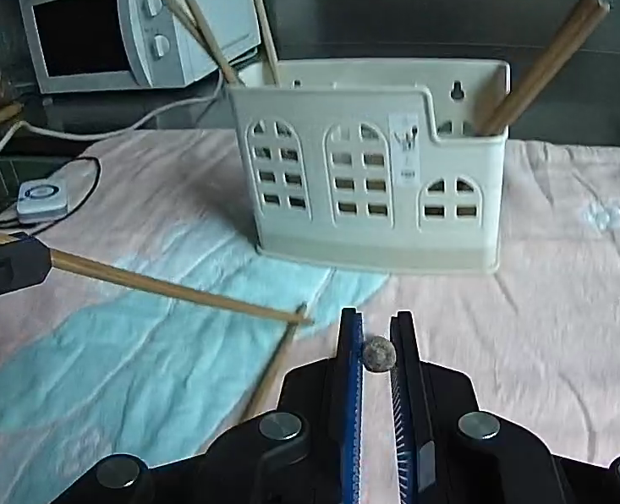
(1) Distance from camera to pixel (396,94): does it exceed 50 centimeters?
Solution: no
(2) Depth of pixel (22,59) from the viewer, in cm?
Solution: 113.5 centimeters
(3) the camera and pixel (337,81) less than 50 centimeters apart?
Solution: yes
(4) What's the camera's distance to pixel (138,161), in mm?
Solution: 624 millimeters
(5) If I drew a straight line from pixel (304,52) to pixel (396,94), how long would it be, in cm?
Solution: 80.8 centimeters
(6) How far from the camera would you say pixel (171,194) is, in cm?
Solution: 54.0 centimeters
